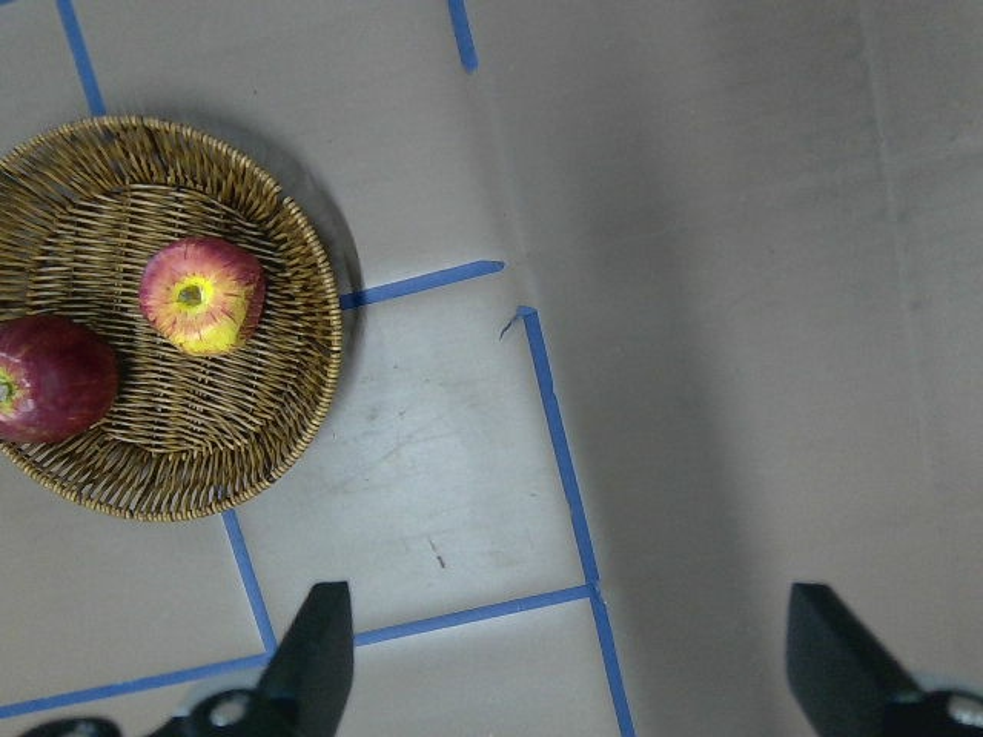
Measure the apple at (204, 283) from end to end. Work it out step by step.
Actual span ≈ 6.6 cm
Endpoints: (187, 351), (216, 238)
Apparent span = √((216 − 187)² + (351 − 238)²) = 117 px
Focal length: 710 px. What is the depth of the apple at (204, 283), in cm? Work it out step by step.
Distance from the camera = focal length × actual span / apparent span = 710 × 6.6 / 117 = 40.1 cm
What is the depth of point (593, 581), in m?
0.491
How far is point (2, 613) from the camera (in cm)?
50.3
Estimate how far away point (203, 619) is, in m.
0.501
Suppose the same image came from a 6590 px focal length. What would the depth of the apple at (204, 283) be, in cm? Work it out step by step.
Distance from the camera = focal length × actual span / apparent span = 6590 × 6.6 / 117 = 371.7 cm
